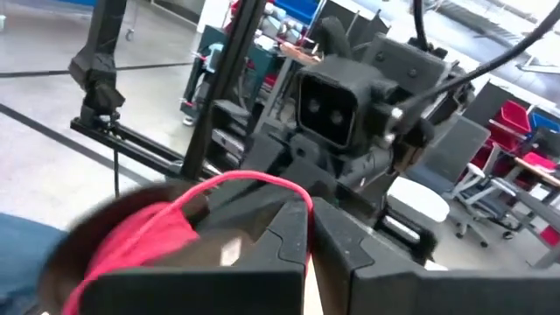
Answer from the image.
I need to know if the spot at pixel (465, 205) is closer than 1.4 metres to the camera. Reply YES or NO.
NO

Give an estimate of the distance between the spot at pixel (273, 104) and the spot at pixel (42, 139).
It's about 1.60 metres.

Of the spot at pixel (198, 80) and the spot at pixel (388, 86), which one is farther from the camera?
The more distant is the spot at pixel (198, 80).

The spot at pixel (273, 104) is how far from the camera?
Roughly 2.46 metres from the viewpoint.

